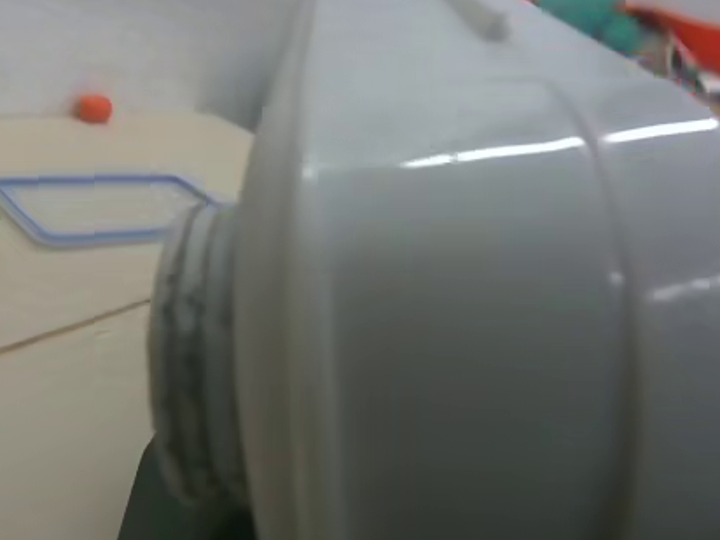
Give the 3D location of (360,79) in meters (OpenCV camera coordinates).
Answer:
(0.000, -0.017, 0.061)

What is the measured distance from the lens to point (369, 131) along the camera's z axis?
52mm

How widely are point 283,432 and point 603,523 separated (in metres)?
0.021

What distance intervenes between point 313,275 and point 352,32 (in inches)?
1.59

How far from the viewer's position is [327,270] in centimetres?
4.4

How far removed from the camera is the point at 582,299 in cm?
4.5

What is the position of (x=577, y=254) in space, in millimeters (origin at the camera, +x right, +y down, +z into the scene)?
(14, -1, 45)

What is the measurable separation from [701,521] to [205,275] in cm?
3.7

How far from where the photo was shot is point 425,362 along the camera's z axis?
0.144 ft

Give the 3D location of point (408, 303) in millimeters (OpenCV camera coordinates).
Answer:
(3, 2, 44)

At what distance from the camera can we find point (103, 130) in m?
0.824

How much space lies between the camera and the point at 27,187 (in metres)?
0.595

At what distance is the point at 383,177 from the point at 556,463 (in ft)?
0.071

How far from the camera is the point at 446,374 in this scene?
0.044m

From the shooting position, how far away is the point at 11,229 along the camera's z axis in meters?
0.519

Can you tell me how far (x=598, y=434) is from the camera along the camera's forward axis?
4.5 cm
